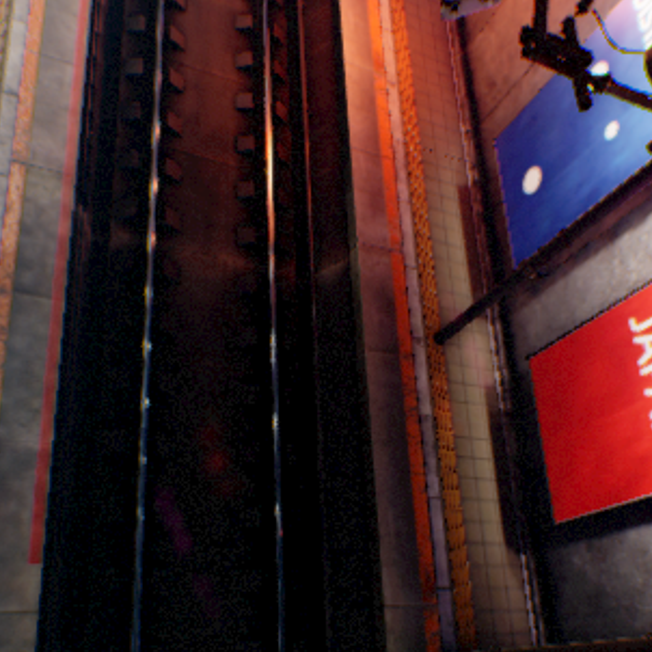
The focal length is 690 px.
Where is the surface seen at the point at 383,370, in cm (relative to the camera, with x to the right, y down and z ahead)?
(94, 77, 1113)

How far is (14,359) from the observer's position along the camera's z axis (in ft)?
28.9

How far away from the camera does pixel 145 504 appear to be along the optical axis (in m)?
9.66

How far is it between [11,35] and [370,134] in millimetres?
5957

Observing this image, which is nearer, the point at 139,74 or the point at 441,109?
the point at 139,74

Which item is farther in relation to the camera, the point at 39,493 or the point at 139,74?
the point at 139,74

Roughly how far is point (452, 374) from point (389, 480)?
7.84 ft

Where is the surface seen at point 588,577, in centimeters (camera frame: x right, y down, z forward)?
(383, 368, 950)

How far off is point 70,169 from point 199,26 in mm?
5565

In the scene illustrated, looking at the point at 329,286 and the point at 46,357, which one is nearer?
the point at 46,357

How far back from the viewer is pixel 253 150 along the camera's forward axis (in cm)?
1351

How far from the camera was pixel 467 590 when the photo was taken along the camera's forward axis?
9.89 metres

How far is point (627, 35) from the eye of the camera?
1009cm

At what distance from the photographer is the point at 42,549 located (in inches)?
310

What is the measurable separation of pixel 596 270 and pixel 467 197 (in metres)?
3.83

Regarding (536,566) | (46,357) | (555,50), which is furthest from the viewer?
(536,566)

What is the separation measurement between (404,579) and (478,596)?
129cm

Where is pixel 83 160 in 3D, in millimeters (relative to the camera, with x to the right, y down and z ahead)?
(-3734, -2443, 11341)

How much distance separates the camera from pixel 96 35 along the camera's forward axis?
12.6 metres

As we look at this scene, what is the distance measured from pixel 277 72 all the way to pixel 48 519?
9.90 meters

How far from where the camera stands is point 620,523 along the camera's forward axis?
30.2ft

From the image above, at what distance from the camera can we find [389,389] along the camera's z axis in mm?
11003

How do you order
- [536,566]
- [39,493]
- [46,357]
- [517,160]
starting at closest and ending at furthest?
1. [39,493]
2. [46,357]
3. [536,566]
4. [517,160]
